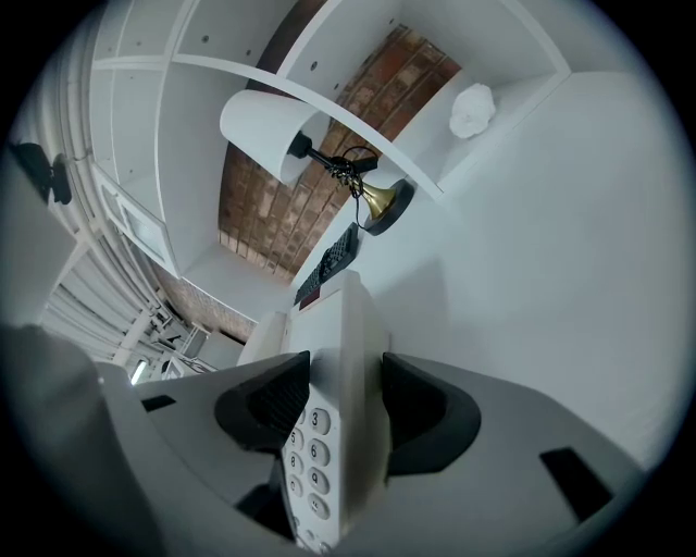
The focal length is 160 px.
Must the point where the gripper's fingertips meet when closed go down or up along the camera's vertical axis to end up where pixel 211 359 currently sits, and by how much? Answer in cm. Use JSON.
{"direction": "down", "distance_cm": 112.0}

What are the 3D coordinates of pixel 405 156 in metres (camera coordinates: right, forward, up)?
(0.068, 0.166, 0.146)

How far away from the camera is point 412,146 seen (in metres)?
0.31

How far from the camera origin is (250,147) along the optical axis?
0.22 m

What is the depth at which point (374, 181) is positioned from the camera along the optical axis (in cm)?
38.1

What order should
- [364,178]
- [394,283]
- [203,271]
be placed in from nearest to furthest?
1. [394,283]
2. [364,178]
3. [203,271]

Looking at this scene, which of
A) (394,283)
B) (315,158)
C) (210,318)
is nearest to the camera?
(394,283)

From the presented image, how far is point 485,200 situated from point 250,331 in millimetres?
2141

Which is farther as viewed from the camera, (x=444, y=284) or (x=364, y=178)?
(x=364, y=178)

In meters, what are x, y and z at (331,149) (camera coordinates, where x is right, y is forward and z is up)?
(-0.050, 0.411, 0.376)

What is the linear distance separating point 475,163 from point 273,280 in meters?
0.81

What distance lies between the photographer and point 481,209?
4.94 inches

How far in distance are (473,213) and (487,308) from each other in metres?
0.10

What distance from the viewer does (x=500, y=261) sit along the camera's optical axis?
93mm

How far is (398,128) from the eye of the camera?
0.34 metres

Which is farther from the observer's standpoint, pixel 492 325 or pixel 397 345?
pixel 397 345

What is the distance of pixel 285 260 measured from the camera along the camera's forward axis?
2.570 feet

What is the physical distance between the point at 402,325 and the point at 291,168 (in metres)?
0.34

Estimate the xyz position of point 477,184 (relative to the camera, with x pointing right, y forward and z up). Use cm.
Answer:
(14.1, 13.8, 10.2)

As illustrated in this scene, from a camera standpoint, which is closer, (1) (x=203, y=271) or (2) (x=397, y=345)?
(2) (x=397, y=345)

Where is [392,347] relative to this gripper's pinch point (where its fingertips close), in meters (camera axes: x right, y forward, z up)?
(0.050, 0.046, -0.015)

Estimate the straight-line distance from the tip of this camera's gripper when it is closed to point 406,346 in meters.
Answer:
0.07

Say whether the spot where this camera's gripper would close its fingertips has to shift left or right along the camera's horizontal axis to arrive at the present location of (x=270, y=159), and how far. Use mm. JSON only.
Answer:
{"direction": "left", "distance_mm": 124}

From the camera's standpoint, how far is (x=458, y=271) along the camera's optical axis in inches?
4.90

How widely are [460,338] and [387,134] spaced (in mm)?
505

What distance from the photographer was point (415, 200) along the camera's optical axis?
0.820 ft

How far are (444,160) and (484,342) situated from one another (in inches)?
9.61
